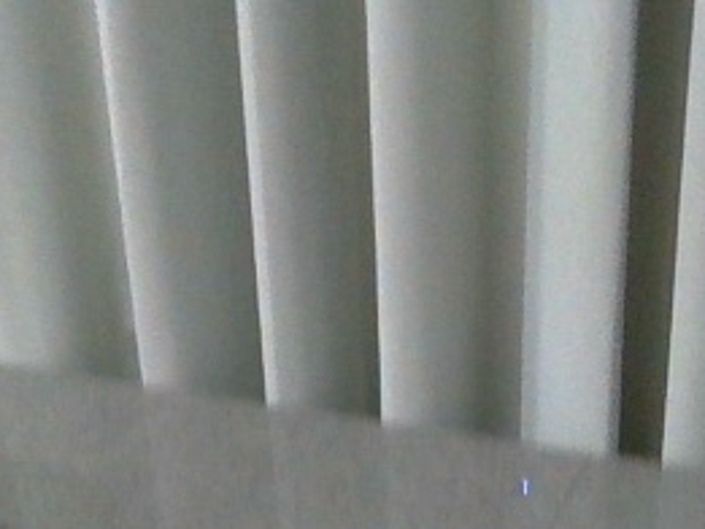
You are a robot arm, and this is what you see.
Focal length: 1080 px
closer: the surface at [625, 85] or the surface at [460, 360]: surface at [625, 85]
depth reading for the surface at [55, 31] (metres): 0.70
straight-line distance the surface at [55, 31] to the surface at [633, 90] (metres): 0.37
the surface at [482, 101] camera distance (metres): 0.62
